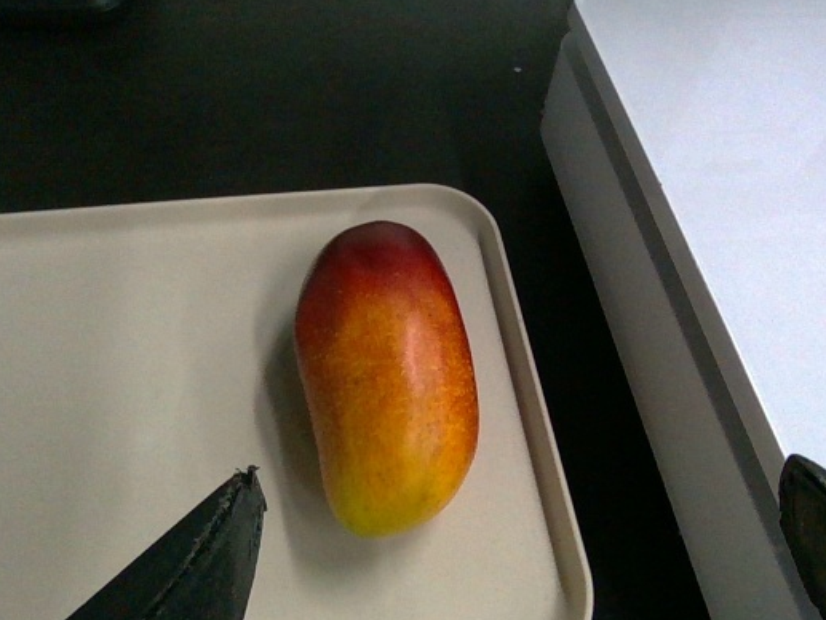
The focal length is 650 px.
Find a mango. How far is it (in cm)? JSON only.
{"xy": [379, 334], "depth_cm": 21.0}
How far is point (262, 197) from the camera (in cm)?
30.0
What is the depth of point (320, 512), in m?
0.233
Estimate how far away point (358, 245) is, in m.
0.231
